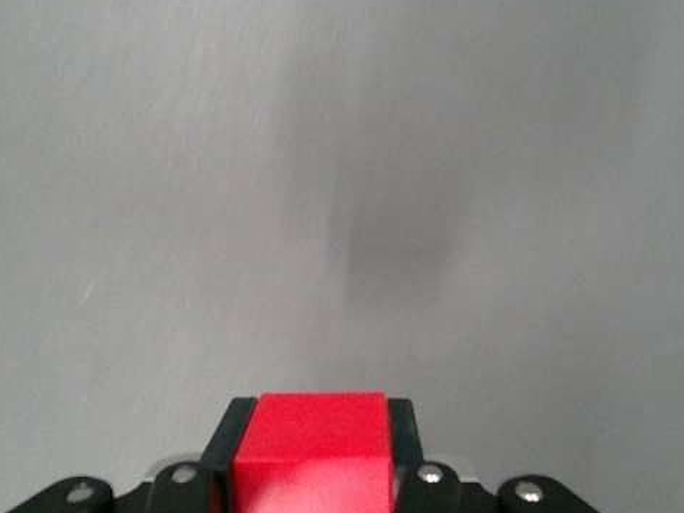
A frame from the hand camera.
Operator: Give the 3D distance separating the point at (x=510, y=109) and the point at (x=255, y=348). Measure in millimeters.
Robot: About 146 mm
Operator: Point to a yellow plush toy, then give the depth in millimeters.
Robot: No yellow plush toy in view
Operator: Give the depth of the red cube relative to the camera. Measure in millimeters.
Robot: About 123 mm
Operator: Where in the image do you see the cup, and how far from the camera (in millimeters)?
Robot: Not in this picture
